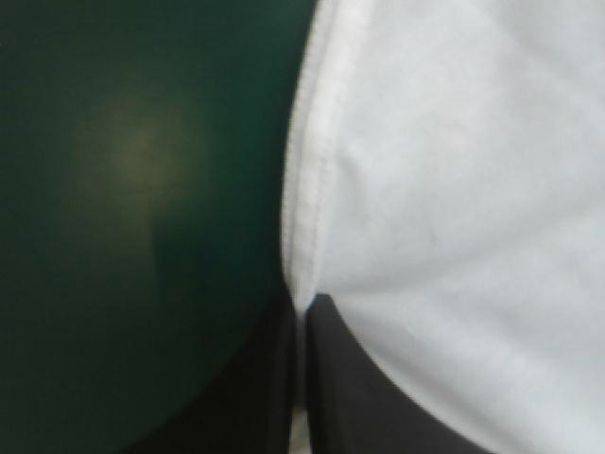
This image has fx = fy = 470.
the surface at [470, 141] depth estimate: 12.5cm.
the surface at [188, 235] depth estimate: 11.6cm.
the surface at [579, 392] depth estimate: 14.1cm.
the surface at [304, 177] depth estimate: 11.2cm.
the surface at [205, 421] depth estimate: 6.6cm.
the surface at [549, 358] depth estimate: 13.8cm.
